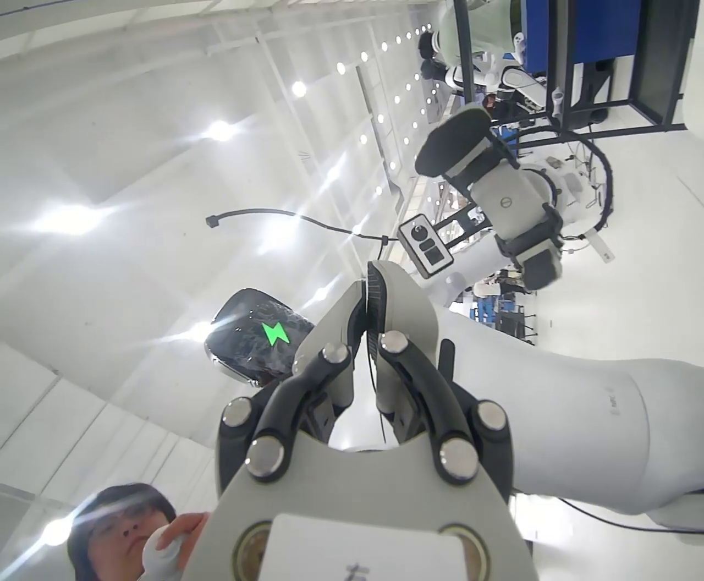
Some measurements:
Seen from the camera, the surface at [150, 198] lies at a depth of 116.0 inches.
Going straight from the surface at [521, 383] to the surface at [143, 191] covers 153.7 inches.
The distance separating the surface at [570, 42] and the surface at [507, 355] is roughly 45.0 inches.
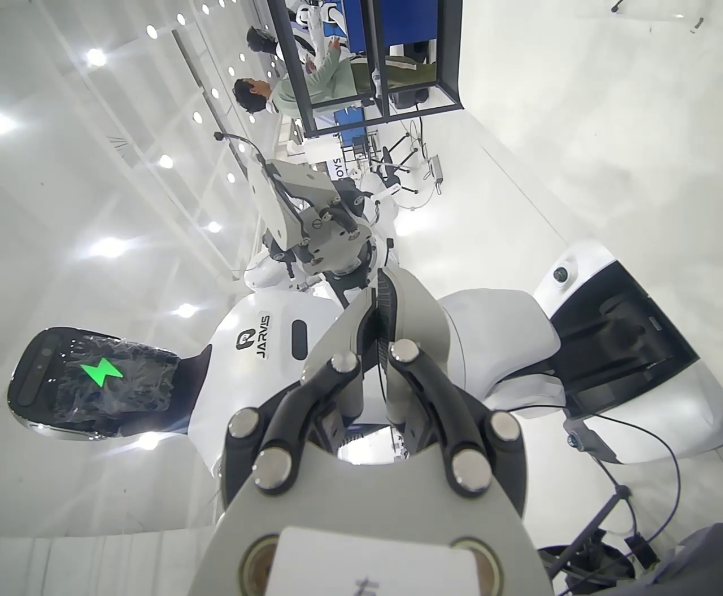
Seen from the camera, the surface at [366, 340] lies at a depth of 4.3 inches.
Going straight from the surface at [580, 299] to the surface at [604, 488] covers 43.7 inches.
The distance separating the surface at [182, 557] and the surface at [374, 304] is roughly 191.4 inches.
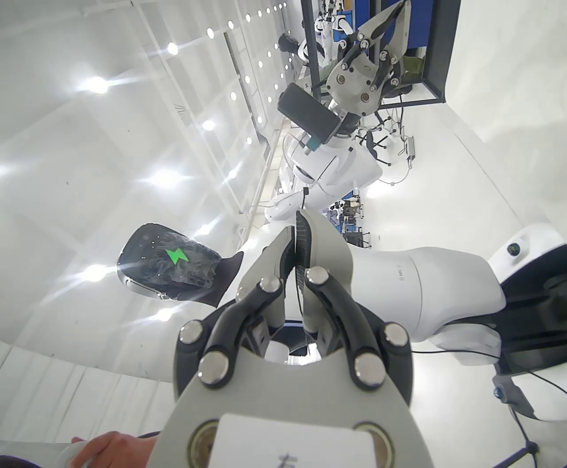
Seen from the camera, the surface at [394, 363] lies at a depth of 2.4 inches.
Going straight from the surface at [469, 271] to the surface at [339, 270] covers 21.9 inches.
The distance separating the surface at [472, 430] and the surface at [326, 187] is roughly 78.9 inches.
